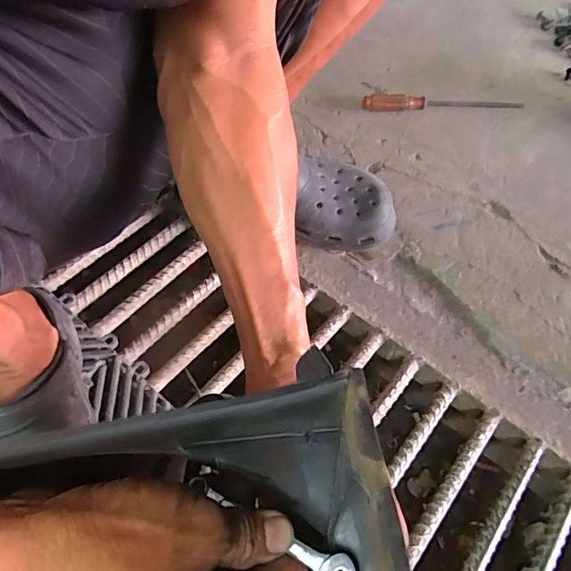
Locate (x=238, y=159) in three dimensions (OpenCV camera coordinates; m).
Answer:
(-0.030, -0.083, 0.316)

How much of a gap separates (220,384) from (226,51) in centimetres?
31.4

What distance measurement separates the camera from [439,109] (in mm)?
692

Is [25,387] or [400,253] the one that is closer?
[25,387]

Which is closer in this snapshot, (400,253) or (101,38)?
(101,38)

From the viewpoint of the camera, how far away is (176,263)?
0.57m

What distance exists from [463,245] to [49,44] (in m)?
0.46

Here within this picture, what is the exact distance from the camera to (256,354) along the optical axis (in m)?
0.32

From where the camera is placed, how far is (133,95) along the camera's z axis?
341mm

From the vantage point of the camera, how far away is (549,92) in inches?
28.06

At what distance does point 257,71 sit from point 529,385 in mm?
404

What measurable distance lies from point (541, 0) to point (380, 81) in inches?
17.27

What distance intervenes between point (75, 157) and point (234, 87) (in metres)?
0.11

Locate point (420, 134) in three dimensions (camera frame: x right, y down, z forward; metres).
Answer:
(0.189, -0.212, 0.663)

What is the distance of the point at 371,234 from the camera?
1.800 ft

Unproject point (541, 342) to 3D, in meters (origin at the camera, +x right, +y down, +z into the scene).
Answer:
(0.275, 0.062, 0.505)

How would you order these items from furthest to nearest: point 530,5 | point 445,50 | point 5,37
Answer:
point 530,5 → point 445,50 → point 5,37

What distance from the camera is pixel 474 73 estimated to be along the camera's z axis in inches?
28.91

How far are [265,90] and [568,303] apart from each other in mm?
414

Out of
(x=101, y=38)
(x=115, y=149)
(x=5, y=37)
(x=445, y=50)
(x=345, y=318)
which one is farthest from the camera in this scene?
(x=445, y=50)

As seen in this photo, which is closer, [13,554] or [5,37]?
[13,554]

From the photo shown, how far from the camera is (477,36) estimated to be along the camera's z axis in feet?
2.65

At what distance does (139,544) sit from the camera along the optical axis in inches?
6.62
